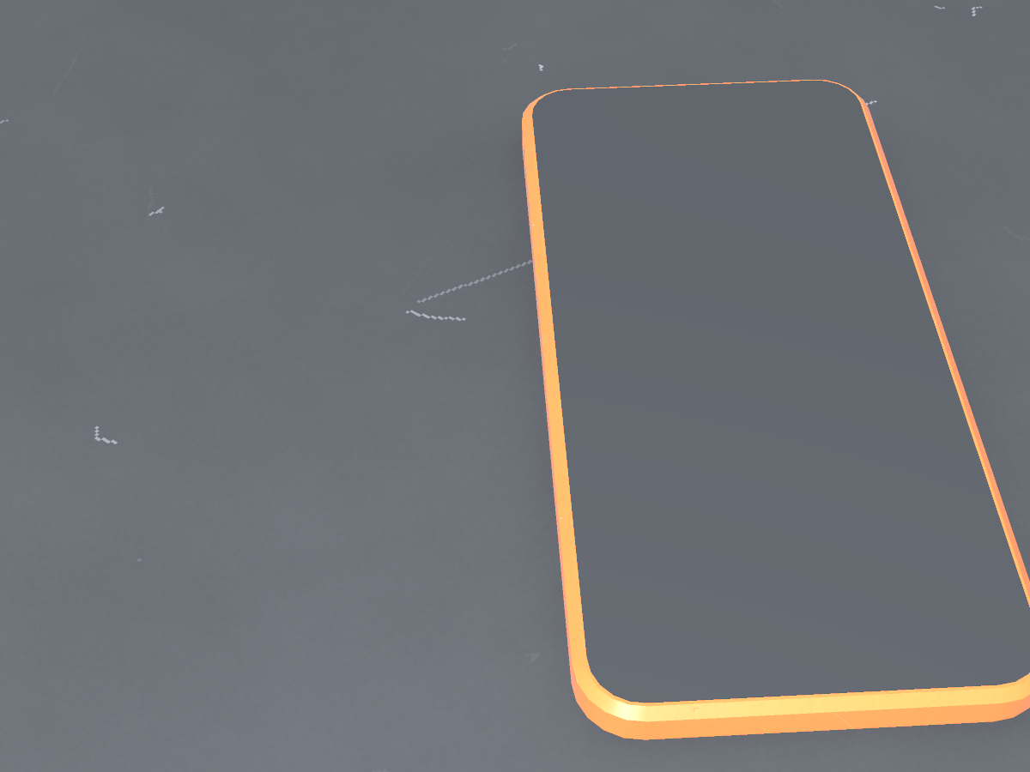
1. I need to know: is pixel (x=221, y=538) over 6 inches from the camera?
Yes
2. I need to know: is the phone located at (x=758, y=424) over 6 inches from the camera?
Yes
3. I need to know: is pixel (x=509, y=50) over 20 inches from the camera?
No
4. I need to know: is pixel (x=802, y=214) over 6 inches from the camera?
Yes
5. I need to know: is pixel (x=693, y=317) over 13 inches from the camera?
No
6. I need to know: is pixel (x=926, y=326) over 20 inches from the camera?
No
7. Is pixel (x=577, y=150) or pixel (x=229, y=684) the nearer one? Answer in a sentence.
Pixel (x=229, y=684) is nearer.
8. So how far is pixel (x=509, y=50) from the phone located at (x=758, y=424)? [inches] Round it. Tell me briefly.
About 5 inches, straight-line.
